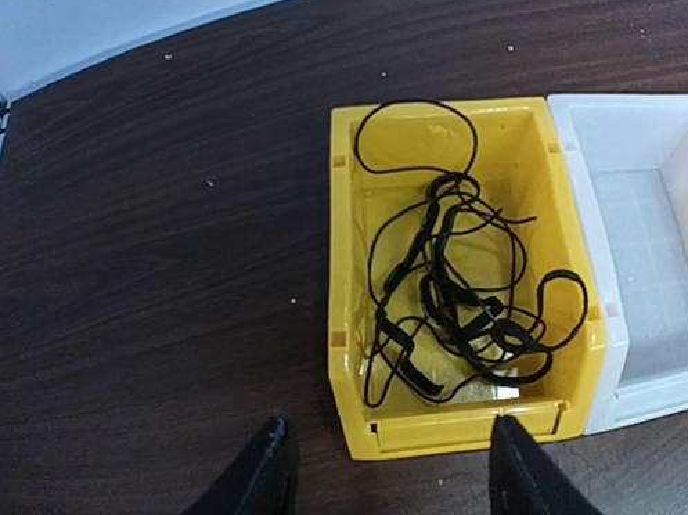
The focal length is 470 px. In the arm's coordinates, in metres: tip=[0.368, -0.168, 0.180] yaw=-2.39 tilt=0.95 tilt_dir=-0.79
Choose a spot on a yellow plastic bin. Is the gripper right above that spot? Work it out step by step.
Yellow plastic bin: pixel (519, 169)
Going straight down, the gripper lands at: (405, 441)
Error right in the image ≈ 0.069 m
Error up in the image ≈ 0.150 m
Image right, in the arm's axes = (cos(yaw), sin(yaw)) = (cos(-2.39), sin(-2.39)) = (-0.731, -0.683)
Image up, in the arm's axes = (-sin(yaw), cos(yaw)) = (0.683, -0.731)
Move = error right * image right + error up * image up = 0.069 * (-0.731, -0.683) + 0.150 * (0.683, -0.731) = (0.052, -0.157) m
New position = tip + move = (0.368, -0.168) + (0.052, -0.157) = (0.420, -0.325) m
Length of the move = sqrt(0.052^2 + (-0.157)^2) = 0.165 m
Lined up (within 0.02 m)? 0.165 >= 0.02, so no
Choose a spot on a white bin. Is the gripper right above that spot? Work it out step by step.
White bin: pixel (685, 262)
Going straight down, the gripper lands at: (405, 441)
Error right in the image ≈ 0.195 m
Error up in the image ≈ 0.101 m
Image right, in the arm's axes = (cos(yaw), sin(yaw)) = (cos(-2.39), sin(-2.39)) = (-0.731, -0.683)
Image up, in the arm's axes = (-sin(yaw), cos(yaw)) = (0.683, -0.731)
Move = error right * image right + error up * image up = 0.195 * (-0.731, -0.683) + 0.101 * (0.683, -0.731) = (-0.074, -0.207) m
New position = tip + move = (0.368, -0.168) + (-0.074, -0.207) = (0.294, -0.375) m
Length of the move = sqrt((-0.074)^2 + (-0.207)^2) = 0.220 m
Lined up (within 0.02 m)? 0.220 >= 0.02, so no
